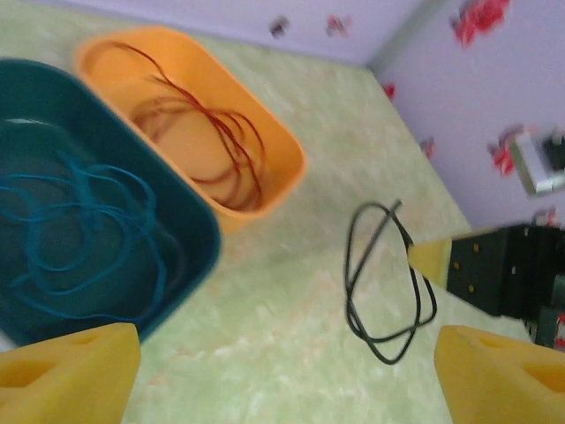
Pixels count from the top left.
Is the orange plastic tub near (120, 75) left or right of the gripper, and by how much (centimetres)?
19.2 cm to the left
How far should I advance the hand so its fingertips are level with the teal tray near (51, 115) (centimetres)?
24.9 cm
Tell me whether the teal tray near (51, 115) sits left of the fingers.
Yep
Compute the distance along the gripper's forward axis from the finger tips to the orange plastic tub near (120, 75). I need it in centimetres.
34.5 cm
